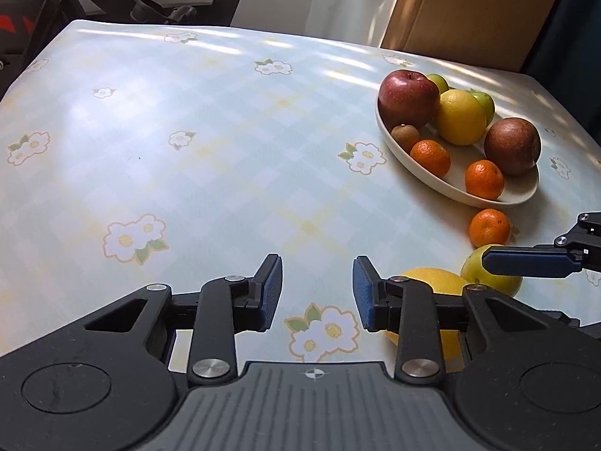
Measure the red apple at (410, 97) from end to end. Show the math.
True size: about 6.0 cm
Edges: (377, 99), (439, 97)
Size in pixels = sqrt((439 - 377)^2 + (99 - 97)^2) = 62 px
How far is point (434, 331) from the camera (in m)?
0.072
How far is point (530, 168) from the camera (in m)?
0.336
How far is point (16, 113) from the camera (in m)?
0.257
